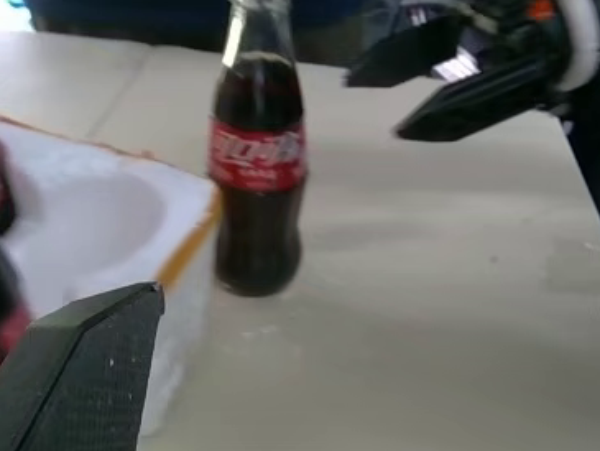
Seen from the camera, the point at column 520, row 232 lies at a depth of 45.8 cm.
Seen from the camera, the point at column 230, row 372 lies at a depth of 33.4 cm.
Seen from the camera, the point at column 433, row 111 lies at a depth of 30.5 cm.
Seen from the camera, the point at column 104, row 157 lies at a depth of 31.3 cm.
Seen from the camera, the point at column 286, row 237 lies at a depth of 36.8 cm.
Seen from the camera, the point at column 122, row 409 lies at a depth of 8.5 cm.
